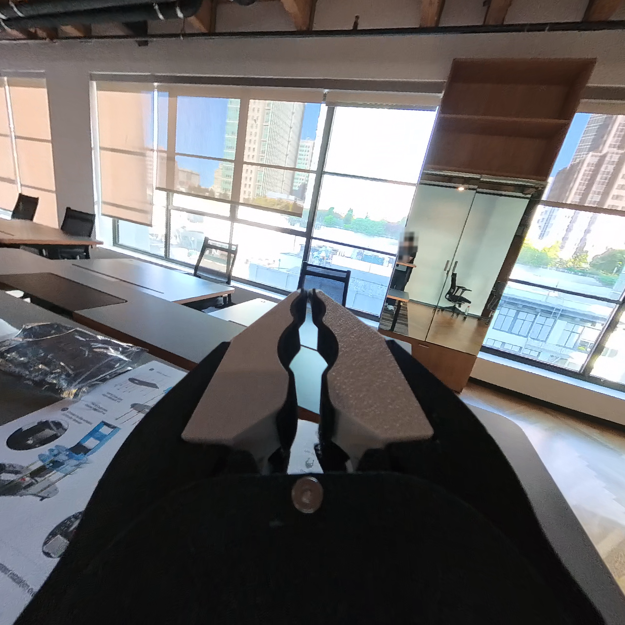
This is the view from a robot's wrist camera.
### Which sits in front relative to the camera, point column 620, row 315 or point column 148, row 78?
Point column 620, row 315

### 5 m — is point column 382, row 251 closer than that to the camera? Answer yes or no.
Yes

### Tell me the distance between the camera and point column 76, row 70.
3.81 m

